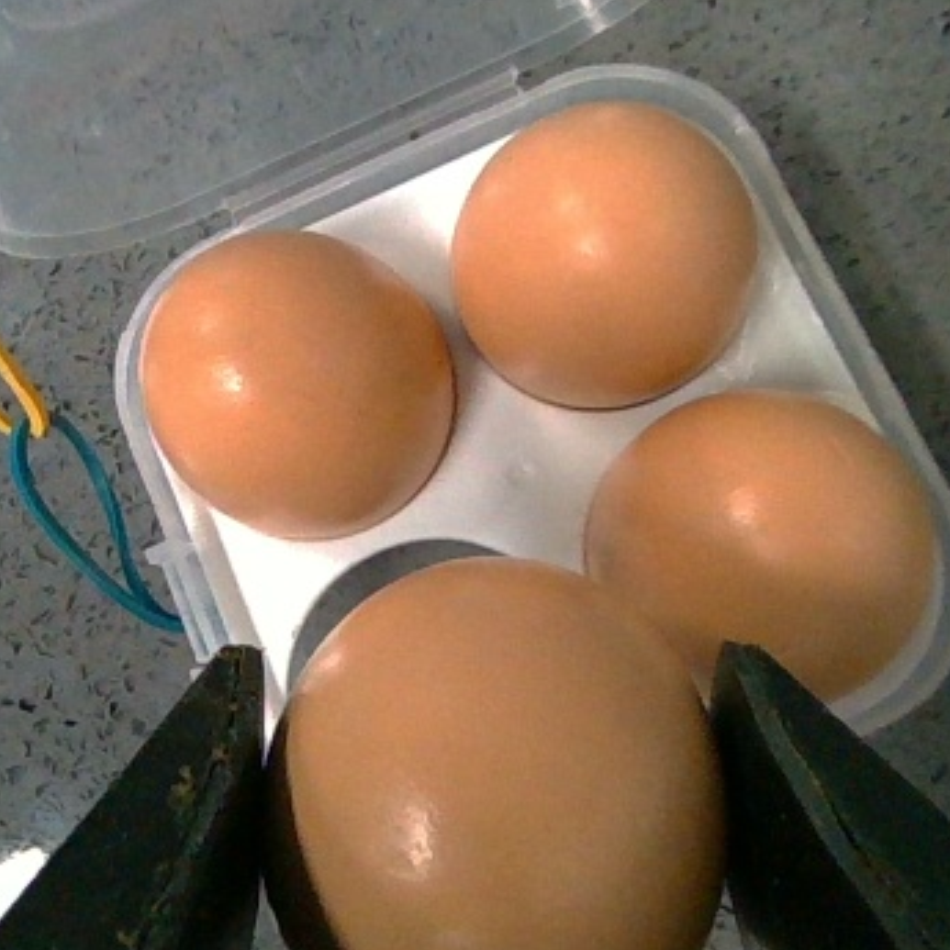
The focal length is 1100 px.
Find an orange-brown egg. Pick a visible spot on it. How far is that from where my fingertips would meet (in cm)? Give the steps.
Where the fingertips would meet: at (459, 686), depth ≈ 10.0 cm
Orange-brown egg: at (497, 810), depth ≈ 8.0 cm
Forward = object depth - fingertip depth = 8.0 - 10.0 = -2.0 cm
Right of the fingertips ≈ 0.1 cm
Down from the fingertips ≈ 0.5 cm
Straight-line distance = sqrt(forward^2 + right^2 + down^2) = sqrt((-2.0)^2 + 0.1^2 + 0.5^2) = 2.1 cm
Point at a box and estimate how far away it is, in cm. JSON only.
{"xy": [538, 469], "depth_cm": 15.1}
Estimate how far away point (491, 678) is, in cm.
8.5
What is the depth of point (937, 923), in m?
0.07
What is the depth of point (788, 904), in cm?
7.9
